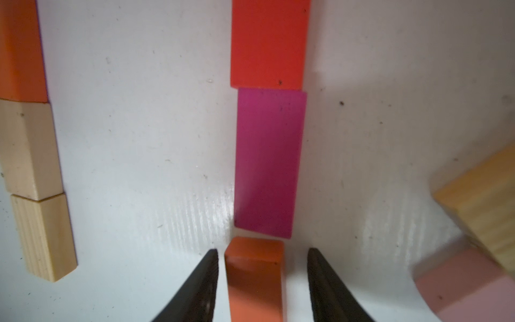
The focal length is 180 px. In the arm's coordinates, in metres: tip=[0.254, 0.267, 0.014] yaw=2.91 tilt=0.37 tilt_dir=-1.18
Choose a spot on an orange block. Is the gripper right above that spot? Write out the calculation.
Orange block: at (254, 279)
Where the gripper would land: (261, 261)
Error right in the image ~ -0.002 m
Error up in the image ~ -0.005 m
Image right, in the arm's axes = (cos(yaw), sin(yaw)) = (cos(2.91), sin(2.91)) = (-0.973, 0.230)
Image up, in the arm's axes = (-sin(yaw), cos(yaw)) = (-0.230, -0.973)
Move = error right * image right + error up * image up = -0.002 * (-0.973, 0.230) + (-0.005) * (-0.230, -0.973) = (0.003, 0.004) m
Goal = tip + move = (0.254, 0.267) + (0.003, 0.004) = (0.257, 0.271) m
Length of the move = sqrt(0.003**2 + 0.004**2) = 0.005 m
Lined up (within 0.02 m)? 0.005 < 0.02, so yes
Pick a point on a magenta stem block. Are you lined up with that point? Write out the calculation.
Magenta stem block: at (267, 161)
Where the gripper would land: (261, 261)
Error right in the image ~ 0.004 m
Error up in the image ~ 0.050 m
Image right, in the arm's axes = (cos(yaw), sin(yaw)) = (cos(2.91), sin(2.91)) = (-0.973, 0.230)
Image up, in the arm's axes = (-sin(yaw), cos(yaw)) = (-0.230, -0.973)
Move = error right * image right + error up * image up = 0.004 * (-0.973, 0.230) + 0.050 * (-0.230, -0.973) = (-0.015, -0.048) m
Goal = tip + move = (0.254, 0.267) + (-0.015, -0.048) = (0.239, 0.219) m
Length of the move = sqrt((-0.015)**2 + (-0.048)**2) = 0.050 m
Lined up (within 0.02 m)? 0.050 >= 0.02, so no
